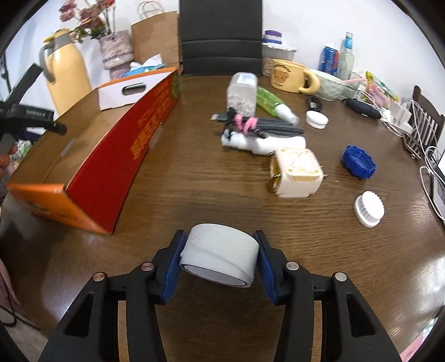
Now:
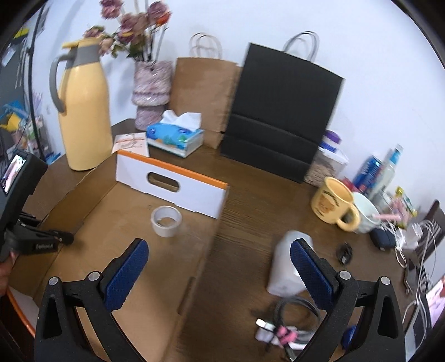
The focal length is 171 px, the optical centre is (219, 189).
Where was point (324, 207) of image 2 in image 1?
[279, 78]
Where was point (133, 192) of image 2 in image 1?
[115, 109]
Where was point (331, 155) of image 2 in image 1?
[277, 46]
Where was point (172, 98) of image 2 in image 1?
[135, 54]
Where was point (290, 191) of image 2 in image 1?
hidden
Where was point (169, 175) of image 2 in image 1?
[137, 81]
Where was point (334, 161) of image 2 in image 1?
[281, 49]
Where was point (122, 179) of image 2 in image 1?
[105, 105]
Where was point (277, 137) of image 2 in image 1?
[224, 45]
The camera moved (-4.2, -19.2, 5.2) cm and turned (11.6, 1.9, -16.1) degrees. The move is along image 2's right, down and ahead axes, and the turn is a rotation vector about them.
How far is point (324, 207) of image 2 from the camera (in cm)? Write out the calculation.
In image 1: (279, 78)
Lens distortion: too large to triangulate
Estimated depth ≈ 33.8 cm
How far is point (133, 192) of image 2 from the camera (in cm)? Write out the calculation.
In image 1: (115, 109)
Lens distortion: too large to triangulate
Estimated depth ≈ 29.8 cm
